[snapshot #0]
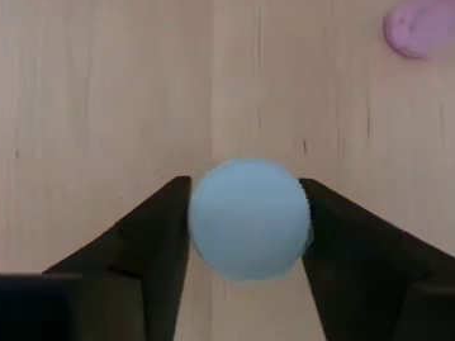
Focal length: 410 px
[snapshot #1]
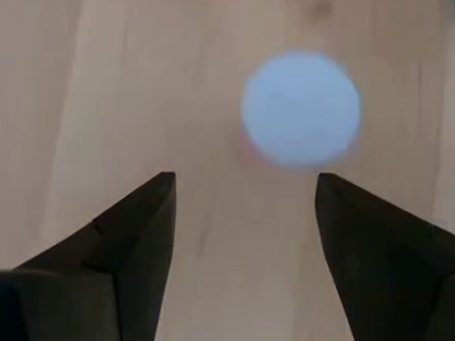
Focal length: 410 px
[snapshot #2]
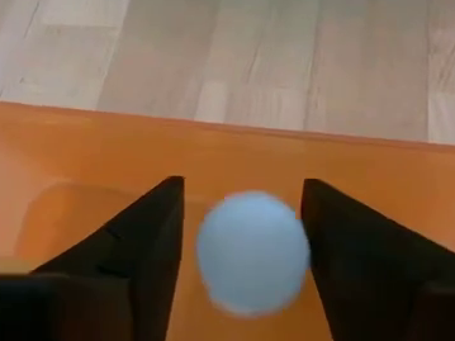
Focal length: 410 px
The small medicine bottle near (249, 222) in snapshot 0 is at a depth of 83 mm.
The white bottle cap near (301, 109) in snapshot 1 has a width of 43 mm.
